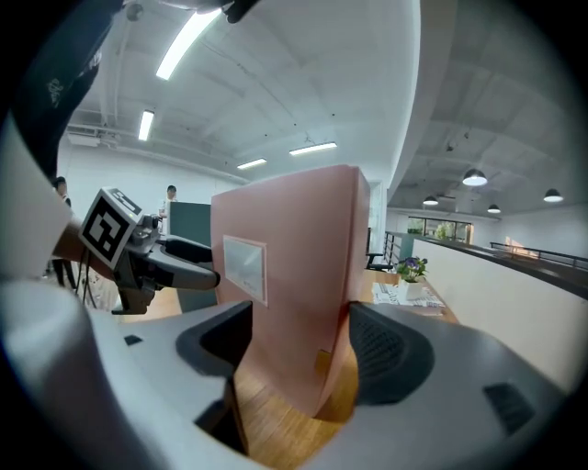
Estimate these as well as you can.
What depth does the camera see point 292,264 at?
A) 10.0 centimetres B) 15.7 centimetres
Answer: A
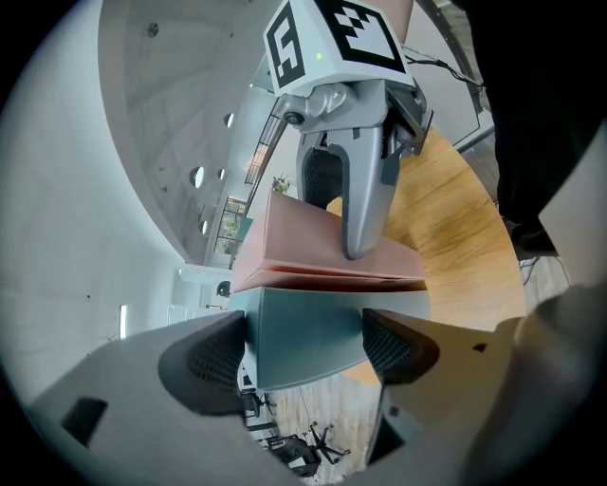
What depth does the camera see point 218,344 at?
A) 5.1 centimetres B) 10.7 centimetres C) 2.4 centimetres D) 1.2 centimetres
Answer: A
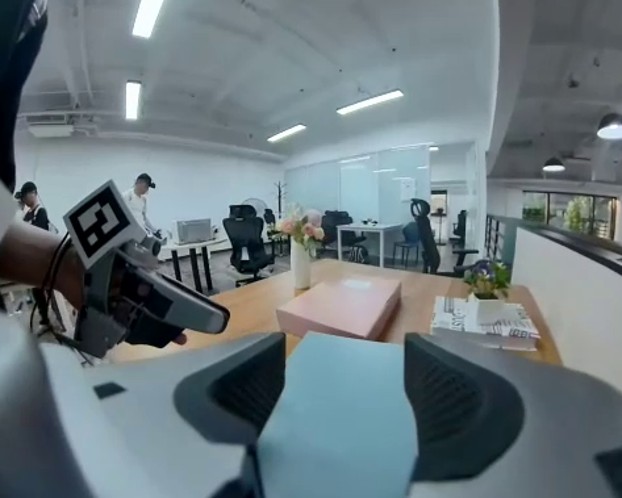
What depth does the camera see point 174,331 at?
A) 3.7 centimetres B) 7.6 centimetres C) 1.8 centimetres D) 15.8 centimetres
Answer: D
